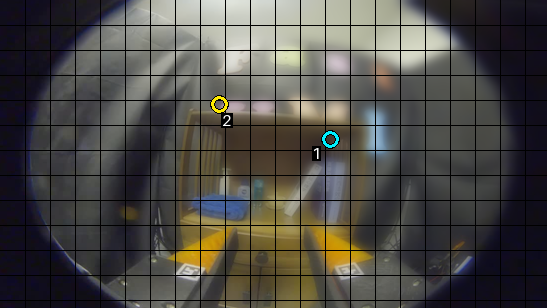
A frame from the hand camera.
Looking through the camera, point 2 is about 36.0 inches away.
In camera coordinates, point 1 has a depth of 28.1 inches.
